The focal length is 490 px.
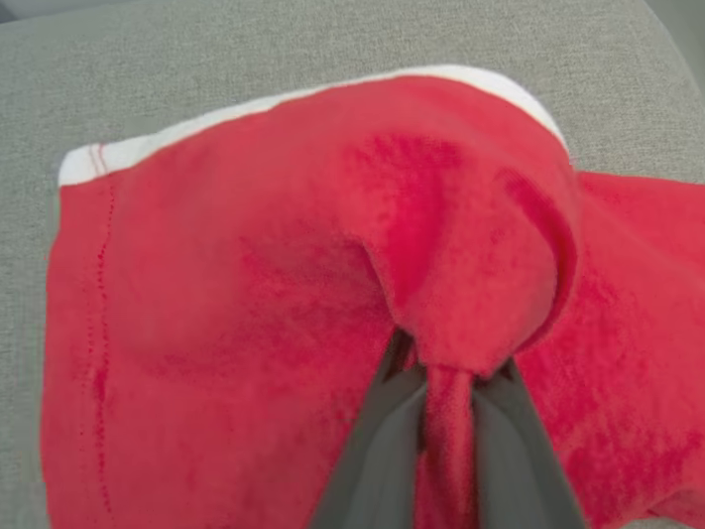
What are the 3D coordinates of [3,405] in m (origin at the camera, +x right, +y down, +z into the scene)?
(-0.131, 0.053, 0.203)

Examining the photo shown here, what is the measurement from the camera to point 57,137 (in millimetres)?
241

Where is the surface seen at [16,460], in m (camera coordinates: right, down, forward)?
(-0.123, 0.072, 0.197)

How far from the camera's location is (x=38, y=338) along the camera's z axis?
20.9cm

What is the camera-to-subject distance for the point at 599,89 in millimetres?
239

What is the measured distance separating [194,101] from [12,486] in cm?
17.2

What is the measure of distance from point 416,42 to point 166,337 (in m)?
0.186

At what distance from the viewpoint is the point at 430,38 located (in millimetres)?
252

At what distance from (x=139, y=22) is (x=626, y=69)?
0.835 ft

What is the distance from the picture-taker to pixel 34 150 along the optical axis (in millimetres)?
239

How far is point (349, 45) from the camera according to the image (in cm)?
25.1

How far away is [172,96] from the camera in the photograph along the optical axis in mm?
244

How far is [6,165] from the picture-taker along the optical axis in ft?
0.779

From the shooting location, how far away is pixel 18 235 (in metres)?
0.225

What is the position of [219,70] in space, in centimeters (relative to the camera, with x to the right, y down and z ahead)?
(-6.3, -9.3, 24.8)
